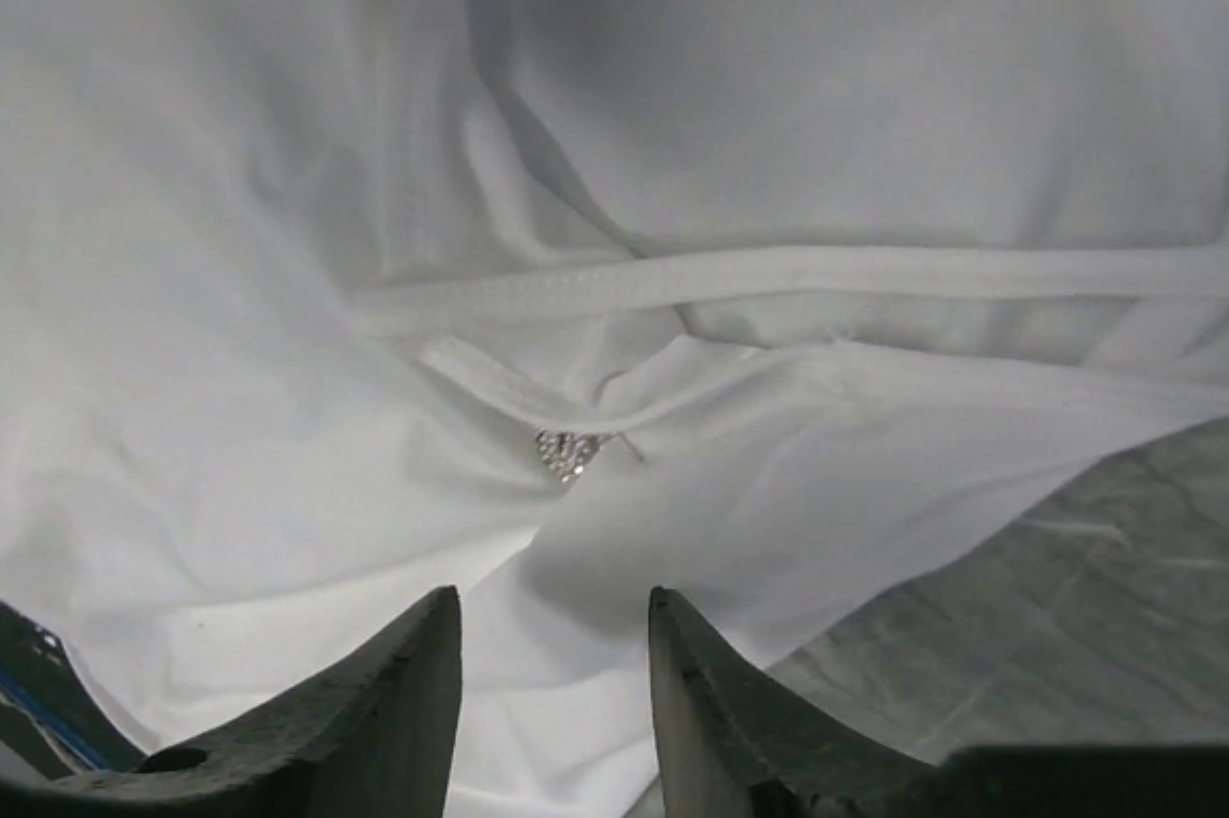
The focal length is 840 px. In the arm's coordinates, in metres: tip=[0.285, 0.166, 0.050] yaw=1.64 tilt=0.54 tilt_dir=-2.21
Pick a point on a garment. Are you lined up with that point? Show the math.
Garment: pixel (874, 263)
Where the gripper would land: (608, 538)
Error right in the picture ~ 0.041 m
Error up in the picture ~ 0.058 m
Picture right, in the arm's axes = (cos(yaw), sin(yaw)) = (cos(1.64), sin(1.64)) = (-0.069, 0.998)
Picture up, in the arm's axes = (-sin(yaw), cos(yaw)) = (-0.998, -0.069)
Move = error right * picture right + error up * picture up = 0.041 * (-0.069, 0.998) + 0.058 * (-0.998, -0.069) = (-0.061, 0.037) m
Target = tip + move = (0.285, 0.166) + (-0.061, 0.037) = (0.224, 0.203) m
Length of the move = sqrt((-0.061)**2 + 0.037**2) = 0.071 m
Lined up (within 0.02 m)? 0.071 >= 0.02, so no
